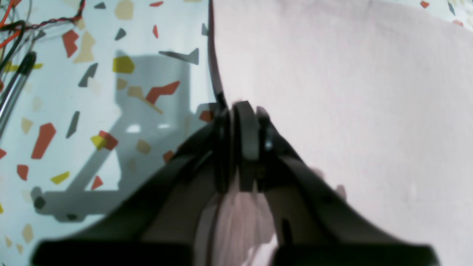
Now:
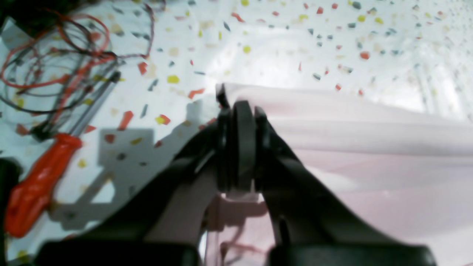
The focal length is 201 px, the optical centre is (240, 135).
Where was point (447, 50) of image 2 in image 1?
out of view
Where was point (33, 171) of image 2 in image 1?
out of view
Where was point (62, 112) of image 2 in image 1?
out of view
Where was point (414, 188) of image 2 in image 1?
out of view
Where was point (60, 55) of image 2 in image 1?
out of view
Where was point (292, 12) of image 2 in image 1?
out of view
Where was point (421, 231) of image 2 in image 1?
out of view
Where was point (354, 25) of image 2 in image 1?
out of view
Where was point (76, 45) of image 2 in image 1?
out of view
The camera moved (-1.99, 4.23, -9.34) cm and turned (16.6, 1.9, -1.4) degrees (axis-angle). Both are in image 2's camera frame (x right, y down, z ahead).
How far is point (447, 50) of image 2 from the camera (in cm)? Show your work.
Match in image 1: out of view, so can't triangulate
Depth by eye: about 25.2 cm
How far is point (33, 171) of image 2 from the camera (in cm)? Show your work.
Match in image 1: out of view, so can't triangulate
Depth by eye: about 14.3 cm
